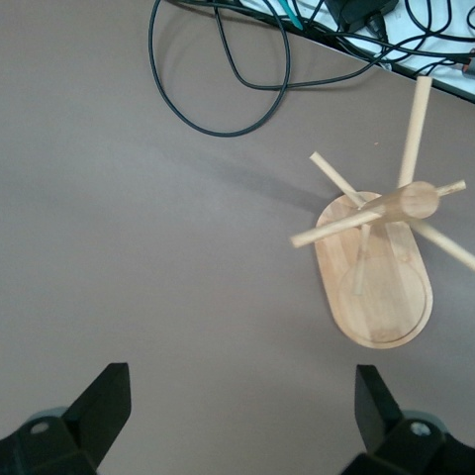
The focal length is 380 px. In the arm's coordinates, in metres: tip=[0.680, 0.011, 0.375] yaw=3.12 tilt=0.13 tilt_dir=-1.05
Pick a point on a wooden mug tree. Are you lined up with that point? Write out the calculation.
Wooden mug tree: at (378, 291)
Spot straight below the gripper: (277, 290)
Error right in the picture ≈ 0.138 m
Error up in the picture ≈ -0.001 m
Picture right, in the arm's axes = (cos(yaw), sin(yaw)) = (cos(3.12), sin(3.12)) = (-1.000, 0.022)
Picture up, in the arm's axes = (-sin(yaw), cos(yaw)) = (-0.022, -1.000)
Move = error right × picture right + error up × picture up = 0.138 × (-1.000, 0.022) + (-0.001) × (-0.022, -1.000) = (-0.138, 0.004) m
Target = tip + move = (0.680, 0.011) + (-0.138, 0.004) = (0.542, 0.015) m
Length of the move = √((-0.138)² + 0.004²) = 0.138 m
Lined up (within 0.02 m)? 0.138 ≥ 0.02, so no
